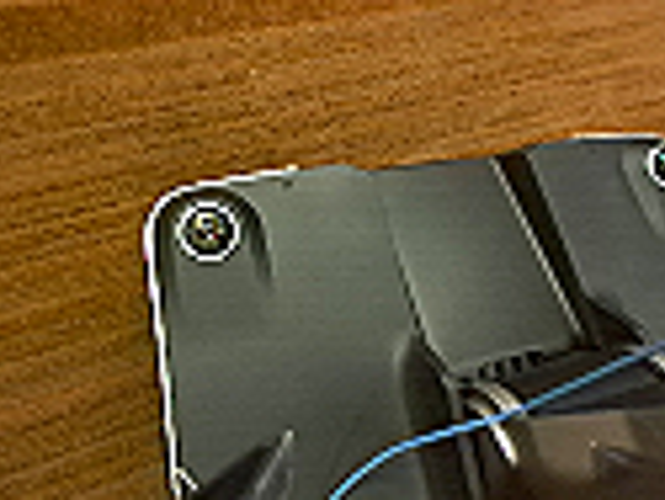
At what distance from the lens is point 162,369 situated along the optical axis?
1.338 ft

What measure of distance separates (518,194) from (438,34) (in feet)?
1.589

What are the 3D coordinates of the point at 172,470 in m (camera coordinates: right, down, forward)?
(-0.124, 0.173, 0.385)

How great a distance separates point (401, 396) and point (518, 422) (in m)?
0.113

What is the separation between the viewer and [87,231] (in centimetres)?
69.9

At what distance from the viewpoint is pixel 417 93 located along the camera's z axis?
0.865 m

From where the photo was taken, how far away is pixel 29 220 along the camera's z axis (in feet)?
2.260

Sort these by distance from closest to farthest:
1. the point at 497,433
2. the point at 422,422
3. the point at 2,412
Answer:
1. the point at 497,433
2. the point at 422,422
3. the point at 2,412

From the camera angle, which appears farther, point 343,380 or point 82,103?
point 82,103

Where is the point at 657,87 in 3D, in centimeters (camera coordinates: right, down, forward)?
(69.4, -34.8, 99.2)

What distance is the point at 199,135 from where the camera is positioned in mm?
767

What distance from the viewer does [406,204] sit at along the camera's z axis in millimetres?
528

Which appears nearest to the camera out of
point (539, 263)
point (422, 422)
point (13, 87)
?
point (422, 422)

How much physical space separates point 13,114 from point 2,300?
273 millimetres

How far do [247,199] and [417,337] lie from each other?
0.207 meters

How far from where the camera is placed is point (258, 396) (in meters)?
0.411

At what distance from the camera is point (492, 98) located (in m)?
0.895

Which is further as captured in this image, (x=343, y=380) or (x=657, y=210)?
(x=657, y=210)

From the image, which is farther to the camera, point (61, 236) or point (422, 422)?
point (61, 236)

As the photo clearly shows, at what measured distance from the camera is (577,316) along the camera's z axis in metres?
0.503

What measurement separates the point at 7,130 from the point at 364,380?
647 mm

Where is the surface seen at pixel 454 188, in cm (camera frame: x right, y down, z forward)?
(14.1, -7.0, 54.9)

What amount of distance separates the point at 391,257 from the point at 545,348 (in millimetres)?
187
